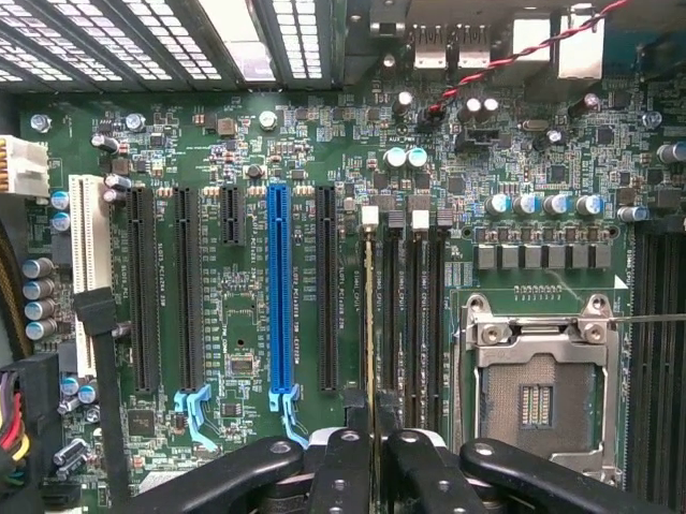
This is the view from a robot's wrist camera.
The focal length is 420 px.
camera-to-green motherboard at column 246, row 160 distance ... 0.188 m
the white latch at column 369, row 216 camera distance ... 0.171 m
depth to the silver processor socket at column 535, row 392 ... 0.192 m
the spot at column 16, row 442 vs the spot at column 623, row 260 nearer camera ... the spot at column 16, row 442
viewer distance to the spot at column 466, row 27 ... 0.169 m
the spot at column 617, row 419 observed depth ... 0.195 m
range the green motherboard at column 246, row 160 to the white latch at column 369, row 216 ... 0.062 m
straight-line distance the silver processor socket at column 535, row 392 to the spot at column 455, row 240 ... 0.079 m
